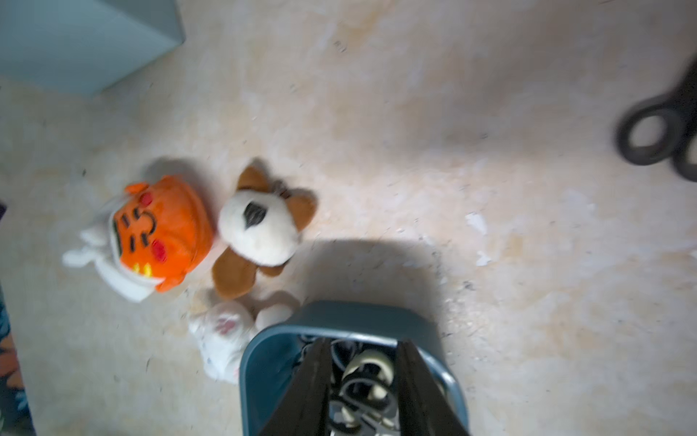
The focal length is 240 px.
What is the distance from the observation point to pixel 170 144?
0.832ft

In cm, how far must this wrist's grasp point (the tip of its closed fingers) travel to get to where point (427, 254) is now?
12.9

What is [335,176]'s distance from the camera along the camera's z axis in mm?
216

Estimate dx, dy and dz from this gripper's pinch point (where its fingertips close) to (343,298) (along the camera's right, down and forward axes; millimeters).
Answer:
(-8, 22, 134)

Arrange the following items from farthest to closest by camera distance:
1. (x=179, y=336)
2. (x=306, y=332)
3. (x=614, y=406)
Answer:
(x=179, y=336), (x=614, y=406), (x=306, y=332)

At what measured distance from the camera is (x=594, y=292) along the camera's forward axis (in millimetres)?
181

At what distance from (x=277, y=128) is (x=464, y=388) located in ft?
0.888

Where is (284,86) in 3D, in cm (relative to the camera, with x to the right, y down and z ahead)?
(-6.0, -10.7, 21.8)

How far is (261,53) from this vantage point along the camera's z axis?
0.721 feet

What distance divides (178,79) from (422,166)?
0.250 metres

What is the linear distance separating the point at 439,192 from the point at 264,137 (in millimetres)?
163

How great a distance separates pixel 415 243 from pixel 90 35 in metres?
0.323

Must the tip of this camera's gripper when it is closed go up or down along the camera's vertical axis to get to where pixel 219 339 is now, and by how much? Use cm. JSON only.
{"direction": "down", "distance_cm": 5.0}

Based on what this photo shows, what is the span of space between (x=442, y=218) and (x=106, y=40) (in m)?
0.327

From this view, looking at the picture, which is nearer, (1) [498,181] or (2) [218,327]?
(1) [498,181]

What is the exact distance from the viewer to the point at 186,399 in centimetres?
29.2

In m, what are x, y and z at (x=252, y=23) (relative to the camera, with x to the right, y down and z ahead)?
(-0.089, -0.160, 0.219)

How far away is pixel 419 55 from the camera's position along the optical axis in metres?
0.190

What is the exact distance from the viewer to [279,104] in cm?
22.1

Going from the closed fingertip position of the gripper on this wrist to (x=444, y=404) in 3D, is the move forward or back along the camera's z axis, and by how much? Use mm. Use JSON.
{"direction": "back", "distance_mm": 39}

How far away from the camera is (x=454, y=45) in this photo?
18.4cm

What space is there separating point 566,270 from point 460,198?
92 millimetres

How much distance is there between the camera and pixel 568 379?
192mm

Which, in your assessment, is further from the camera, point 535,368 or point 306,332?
point 535,368

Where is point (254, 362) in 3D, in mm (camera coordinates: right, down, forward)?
(-76, 108, 192)

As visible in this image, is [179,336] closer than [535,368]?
No

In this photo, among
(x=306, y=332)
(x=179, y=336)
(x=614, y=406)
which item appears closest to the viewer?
(x=306, y=332)
